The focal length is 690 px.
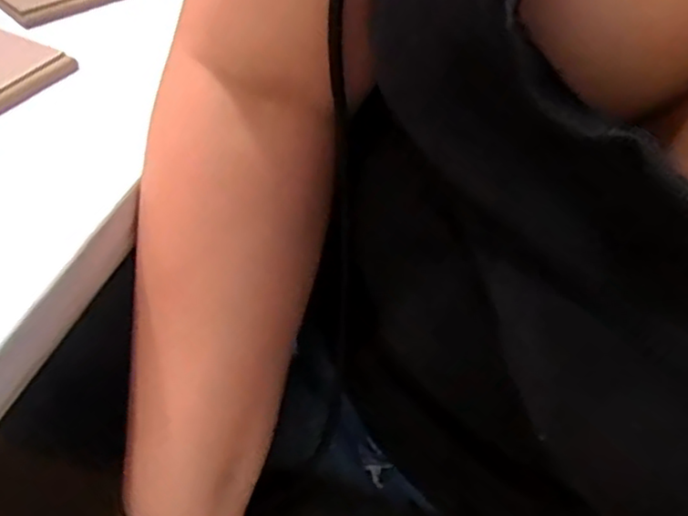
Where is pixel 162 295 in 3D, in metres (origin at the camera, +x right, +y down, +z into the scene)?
(-0.088, 0.018, 0.324)

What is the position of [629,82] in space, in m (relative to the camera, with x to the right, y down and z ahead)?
(0.078, -0.048, 0.216)

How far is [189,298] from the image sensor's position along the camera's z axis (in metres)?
0.323

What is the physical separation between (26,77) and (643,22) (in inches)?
12.42

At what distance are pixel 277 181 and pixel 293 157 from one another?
14 mm

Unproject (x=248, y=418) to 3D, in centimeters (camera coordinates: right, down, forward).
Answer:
(-4.9, 8.2, 34.0)

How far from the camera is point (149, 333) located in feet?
1.077

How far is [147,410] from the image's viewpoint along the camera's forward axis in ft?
1.081

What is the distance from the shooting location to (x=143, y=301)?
331 millimetres

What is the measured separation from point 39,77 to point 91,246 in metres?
0.139

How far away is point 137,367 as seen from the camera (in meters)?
0.334

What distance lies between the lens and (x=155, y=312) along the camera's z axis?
0.325 meters

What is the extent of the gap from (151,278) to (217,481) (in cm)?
10.8

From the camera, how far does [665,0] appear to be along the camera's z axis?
0.195 metres

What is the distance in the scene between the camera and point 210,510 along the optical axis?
13.11 inches

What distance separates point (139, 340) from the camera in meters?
0.336
